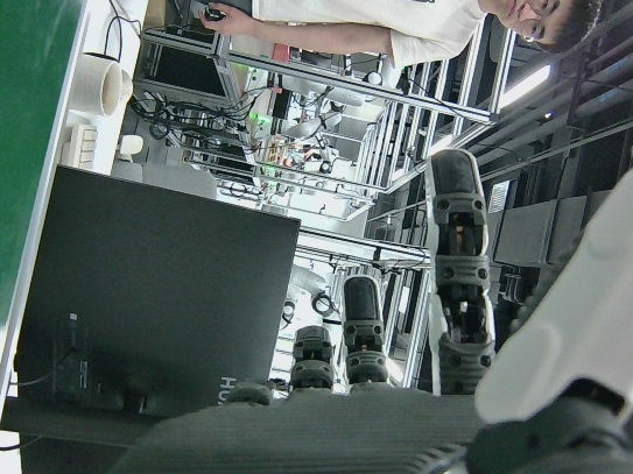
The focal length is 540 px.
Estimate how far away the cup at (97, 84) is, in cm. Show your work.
Real size ≈ 9.0 cm
Edge pixels: (92, 113), (104, 56)
Size in the image = √((104 − 92)² + (113 − 56)²) = 58 px
Distance from the camera = focal length × real size ÷ size in the image = 540 × 9.0 ÷ 58 = 83.8 cm
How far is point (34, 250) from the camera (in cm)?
27.5
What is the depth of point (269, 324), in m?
0.647
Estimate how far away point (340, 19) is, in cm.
149.0
